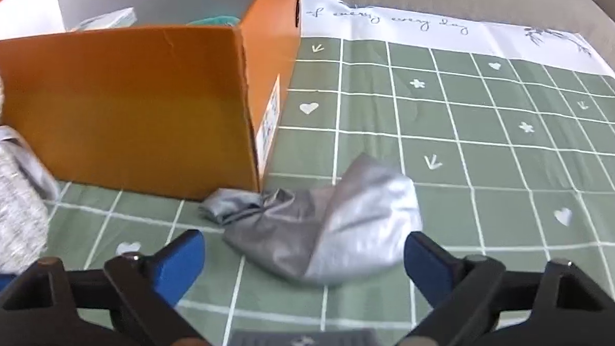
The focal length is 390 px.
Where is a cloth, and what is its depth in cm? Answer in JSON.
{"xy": [338, 234], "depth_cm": 18.2}
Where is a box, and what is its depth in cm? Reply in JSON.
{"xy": [160, 105], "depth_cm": 18.3}
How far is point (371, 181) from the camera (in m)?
0.199
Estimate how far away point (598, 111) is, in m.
0.316
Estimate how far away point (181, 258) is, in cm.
12.1
